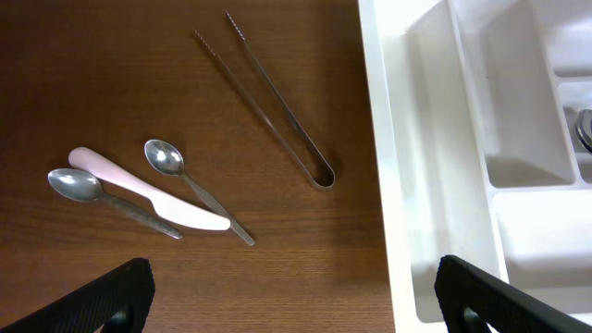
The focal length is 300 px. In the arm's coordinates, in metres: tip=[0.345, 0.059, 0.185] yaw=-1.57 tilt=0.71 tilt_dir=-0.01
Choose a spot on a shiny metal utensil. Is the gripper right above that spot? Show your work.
Shiny metal utensil: at (324, 181)
Going straight down, the gripper lands at: (293, 254)
Error right in the image ≈ 0.030 m
Error up in the image ≈ 0.070 m
Image right, in the arm's axes = (cos(yaw), sin(yaw)) = (cos(-1.57), sin(-1.57)) = (0.001, -1.000)
Image up, in the arm's axes = (-sin(yaw), cos(yaw)) = (1.000, 0.001)
Move = error right × image right + error up × image up = 0.030 × (0.001, -1.000) + 0.070 × (1.000, 0.001) = (0.070, -0.030) m
Target = tip + move = (0.345, 0.059) + (0.070, -0.030) = (0.415, 0.029) m
Distance to move = √(0.070² + (-0.030)²) = 0.076 m
Lined up (within 0.02 m)? 0.076 ≥ 0.02, so no
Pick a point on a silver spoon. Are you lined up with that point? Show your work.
Silver spoon: at (163, 155)
Going straight down, the gripper lands at: (293, 254)
Error right in the image ≈ -0.124 m
Error up in the image ≈ 0.088 m
Image right, in the arm's axes = (cos(yaw), sin(yaw)) = (cos(-1.57), sin(-1.57)) = (0.001, -1.000)
Image up, in the arm's axes = (-sin(yaw), cos(yaw)) = (1.000, 0.001)
Move = error right × image right + error up × image up = -0.124 × (0.001, -1.000) + 0.088 × (1.000, 0.001) = (0.088, 0.124) m
Target = tip + move = (0.345, 0.059) + (0.088, 0.124) = (0.433, 0.183) m
Distance to move = √(0.088² + 0.124²) = 0.152 m
Lined up (within 0.02 m)? 0.152 ≥ 0.02, so no
